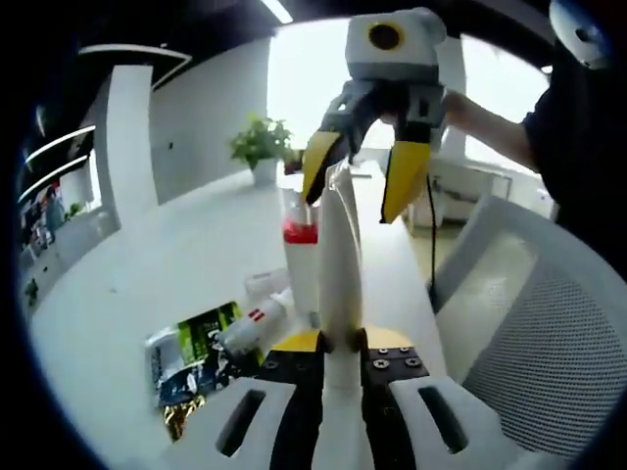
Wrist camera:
How much farther away does the spot at pixel (492, 172) sit than the spot at pixel (204, 247)? (in meters)

~1.40 m

How much farther away does the spot at pixel (460, 222) sit than the spot at pixel (249, 211)? (in meters)

~1.56 m

How much farther away does the spot at pixel (173, 173) sit than the spot at pixel (230, 381)? (in meters)

~2.01 m

Can you tell how far the spot at pixel (305, 120) is from the camera? (in meters)

~2.02 m

How distant is the spot at pixel (249, 211) from the spot at pixel (305, 120)? (in meters)

~1.88 m

What's the as-the-crow-flies distance from the spot at pixel (204, 247) to the spot at pixel (492, 172)? (in meters)

~2.68 m

